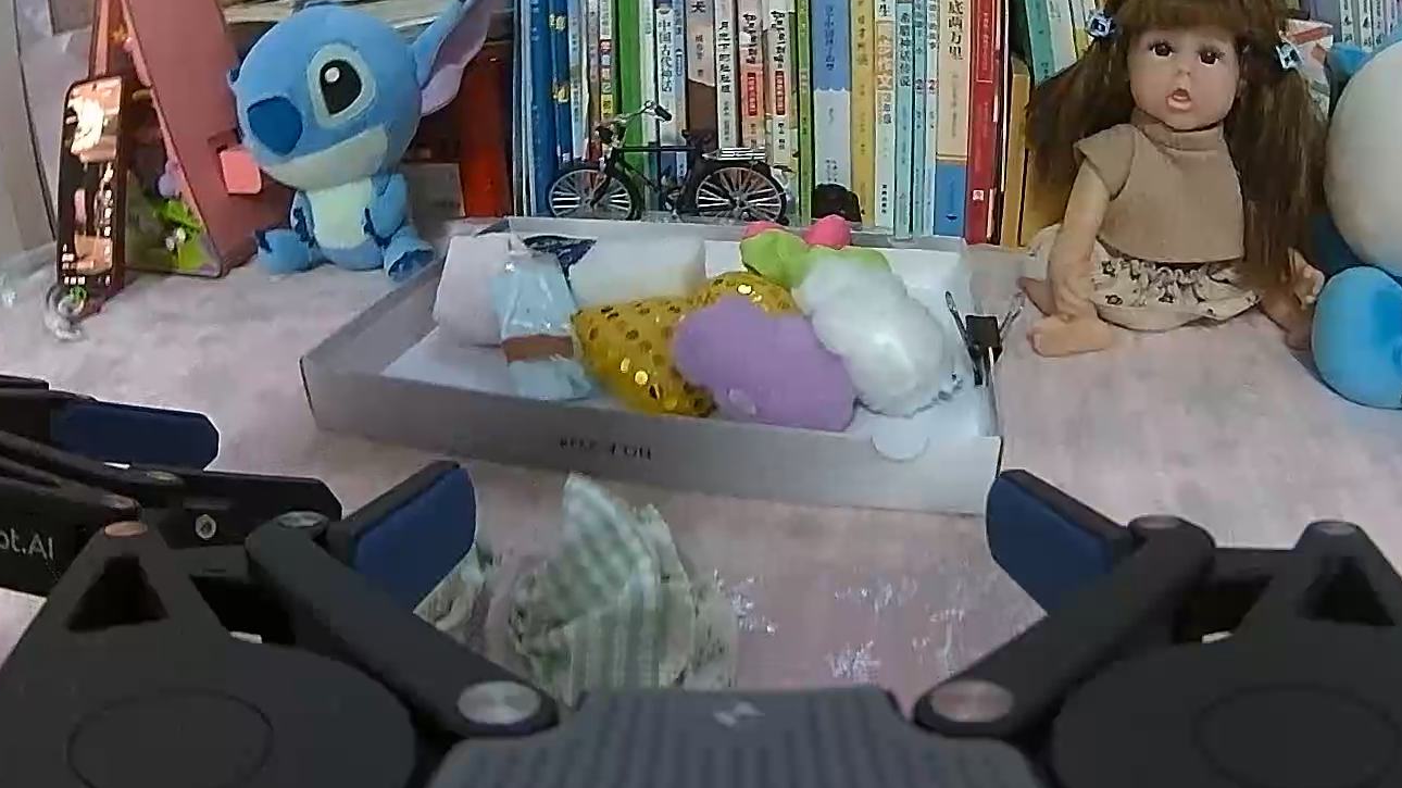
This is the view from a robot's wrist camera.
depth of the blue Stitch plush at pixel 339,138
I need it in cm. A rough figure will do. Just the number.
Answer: 47
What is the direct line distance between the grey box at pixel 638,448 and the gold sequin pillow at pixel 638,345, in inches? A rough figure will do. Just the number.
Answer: 2
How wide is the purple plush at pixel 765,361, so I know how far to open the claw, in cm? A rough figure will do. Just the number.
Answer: 8
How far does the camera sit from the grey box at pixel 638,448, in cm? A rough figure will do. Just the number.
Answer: 30
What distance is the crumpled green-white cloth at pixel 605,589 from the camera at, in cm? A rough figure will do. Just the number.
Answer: 19
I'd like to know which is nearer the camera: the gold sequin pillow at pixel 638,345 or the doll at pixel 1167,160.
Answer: gold sequin pillow
